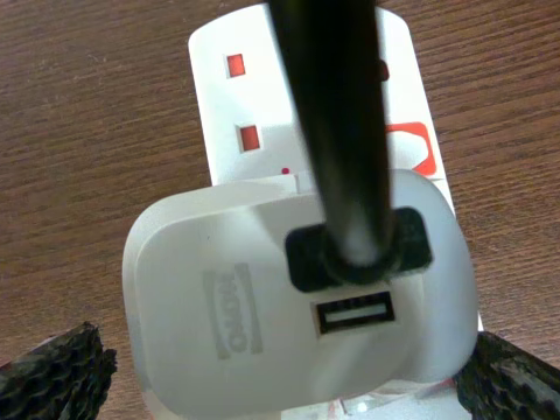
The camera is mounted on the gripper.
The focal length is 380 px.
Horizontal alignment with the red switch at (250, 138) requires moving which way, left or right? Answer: Left.
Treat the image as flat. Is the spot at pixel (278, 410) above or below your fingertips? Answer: Below.
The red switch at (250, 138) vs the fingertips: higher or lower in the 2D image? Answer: Higher.
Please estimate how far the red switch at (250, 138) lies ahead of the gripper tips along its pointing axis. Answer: 3.7 centimeters.
